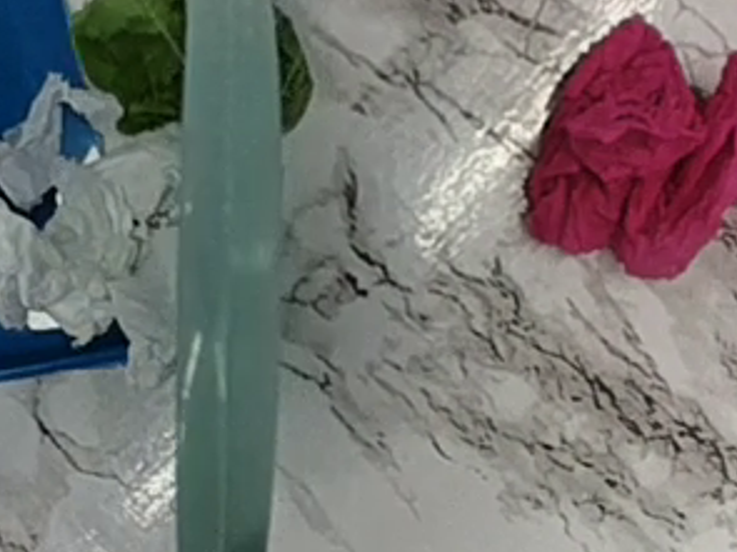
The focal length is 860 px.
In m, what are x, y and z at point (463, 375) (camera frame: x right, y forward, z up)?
(0.023, 0.203, -0.023)

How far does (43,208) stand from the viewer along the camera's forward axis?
0.190 metres

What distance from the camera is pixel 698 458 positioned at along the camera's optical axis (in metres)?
0.204

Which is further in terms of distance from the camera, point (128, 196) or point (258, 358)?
point (128, 196)

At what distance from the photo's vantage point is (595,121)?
18.6 cm

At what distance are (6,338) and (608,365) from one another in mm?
144

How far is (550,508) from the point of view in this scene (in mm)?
205

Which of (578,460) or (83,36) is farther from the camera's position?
(578,460)

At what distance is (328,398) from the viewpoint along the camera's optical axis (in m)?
0.204

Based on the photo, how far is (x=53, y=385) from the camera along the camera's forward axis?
0.668 ft

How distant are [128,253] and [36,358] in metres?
0.036

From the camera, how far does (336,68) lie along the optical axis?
0.199 m

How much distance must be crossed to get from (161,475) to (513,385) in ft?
0.288

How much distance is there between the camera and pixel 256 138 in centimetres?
8.2

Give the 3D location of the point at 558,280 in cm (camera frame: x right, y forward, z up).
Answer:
(4.5, 20.2, -0.2)

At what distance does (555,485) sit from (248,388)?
0.474ft

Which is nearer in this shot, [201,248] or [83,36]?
[201,248]

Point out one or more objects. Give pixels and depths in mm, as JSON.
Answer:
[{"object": "green scrap", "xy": [136, 36], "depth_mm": 181}, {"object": "magenta scrap", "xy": [668, 163], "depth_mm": 186}, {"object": "green hand brush", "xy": [228, 261], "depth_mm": 78}]
